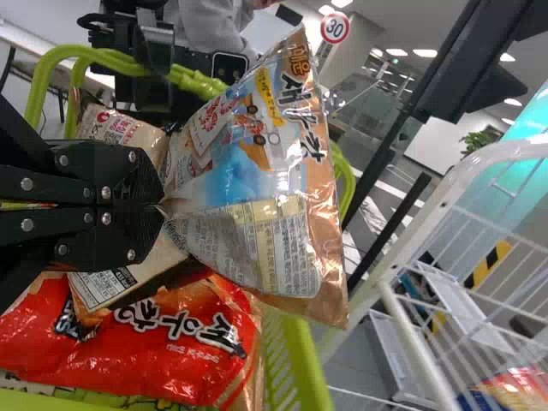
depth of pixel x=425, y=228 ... 30.8 centimetres
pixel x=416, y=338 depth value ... 27.0 centimetres
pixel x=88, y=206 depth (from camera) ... 12.1 centimetres
